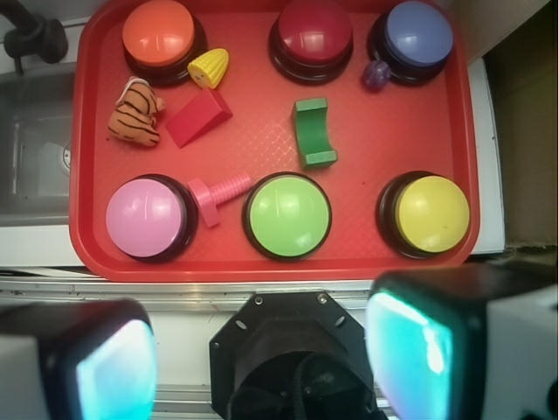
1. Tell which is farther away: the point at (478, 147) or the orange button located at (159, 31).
Looks like the point at (478, 147).
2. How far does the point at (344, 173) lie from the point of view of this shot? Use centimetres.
29.3 centimetres from the camera.
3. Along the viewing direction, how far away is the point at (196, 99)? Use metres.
Its depth is about 0.277 metres.
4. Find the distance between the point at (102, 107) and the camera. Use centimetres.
Estimated at 29.4 centimetres.
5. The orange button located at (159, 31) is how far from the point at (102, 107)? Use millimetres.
Best guess: 98 millimetres.
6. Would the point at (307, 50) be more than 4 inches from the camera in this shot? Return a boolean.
true
